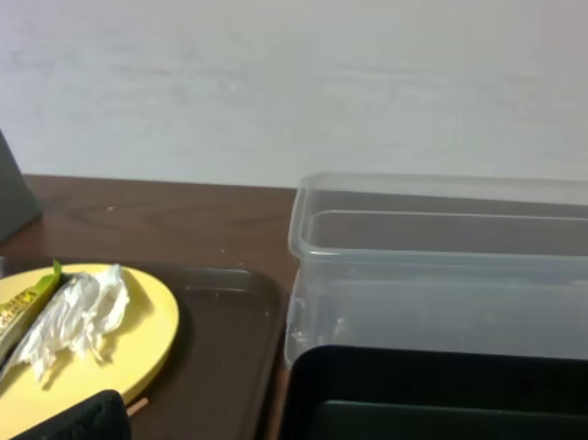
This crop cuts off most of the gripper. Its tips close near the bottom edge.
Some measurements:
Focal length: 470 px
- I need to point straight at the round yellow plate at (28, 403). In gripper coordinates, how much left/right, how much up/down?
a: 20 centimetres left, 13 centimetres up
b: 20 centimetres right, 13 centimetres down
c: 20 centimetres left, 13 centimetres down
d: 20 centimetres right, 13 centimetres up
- c
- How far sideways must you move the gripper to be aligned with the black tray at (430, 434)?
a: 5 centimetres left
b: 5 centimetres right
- b
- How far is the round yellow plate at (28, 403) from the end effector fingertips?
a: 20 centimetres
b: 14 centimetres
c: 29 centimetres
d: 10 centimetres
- c
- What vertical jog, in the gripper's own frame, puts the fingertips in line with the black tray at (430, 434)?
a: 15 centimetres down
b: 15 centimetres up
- a
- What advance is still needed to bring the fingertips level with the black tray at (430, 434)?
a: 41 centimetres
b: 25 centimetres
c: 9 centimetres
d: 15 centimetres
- d
